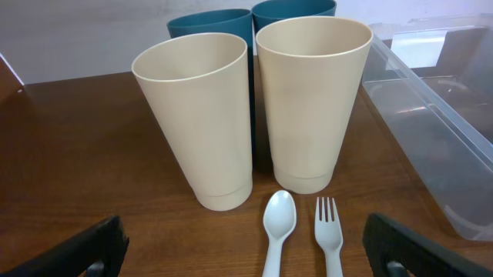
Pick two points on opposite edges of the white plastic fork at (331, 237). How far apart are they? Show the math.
Actual size ≈ 2.5 cm
Endpoints: (315, 237), (342, 237)
Size in pixels = 342 − 315 = 27 px
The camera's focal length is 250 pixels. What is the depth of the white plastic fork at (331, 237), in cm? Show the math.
Distance = focal length × actual size ÷ size in pixels = 250 × 2.5 ÷ 27 = 23.1 cm
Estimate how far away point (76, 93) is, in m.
0.55
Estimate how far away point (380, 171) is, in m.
0.30
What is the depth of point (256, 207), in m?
0.28
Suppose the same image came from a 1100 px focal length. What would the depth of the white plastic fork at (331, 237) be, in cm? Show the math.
Distance = focal length × actual size ÷ size in pixels = 1100 × 2.5 ÷ 27 = 101.9 cm
